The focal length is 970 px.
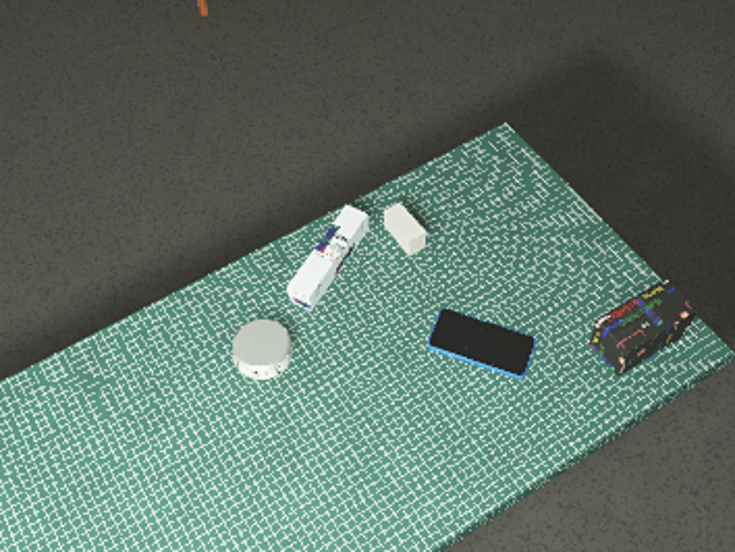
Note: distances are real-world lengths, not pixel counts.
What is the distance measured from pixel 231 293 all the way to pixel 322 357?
182mm

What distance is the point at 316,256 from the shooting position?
146.4 centimetres

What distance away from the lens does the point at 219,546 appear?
127.0 cm

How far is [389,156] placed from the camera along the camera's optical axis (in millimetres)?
2855

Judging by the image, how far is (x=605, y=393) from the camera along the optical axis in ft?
4.522

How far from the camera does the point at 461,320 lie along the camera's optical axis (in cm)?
143.7

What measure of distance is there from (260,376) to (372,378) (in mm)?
160

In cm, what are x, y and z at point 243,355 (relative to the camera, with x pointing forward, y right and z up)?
(138.2, -17.6, -11.3)

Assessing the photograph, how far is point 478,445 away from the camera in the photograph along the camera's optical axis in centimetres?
134.0

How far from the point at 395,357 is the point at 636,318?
1.123 ft

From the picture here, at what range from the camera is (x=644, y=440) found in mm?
2354

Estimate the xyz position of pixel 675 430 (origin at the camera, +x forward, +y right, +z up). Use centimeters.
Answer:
(236.7, 73.7, -36.8)

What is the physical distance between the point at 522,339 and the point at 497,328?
3.9 centimetres

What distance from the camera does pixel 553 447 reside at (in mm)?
1336

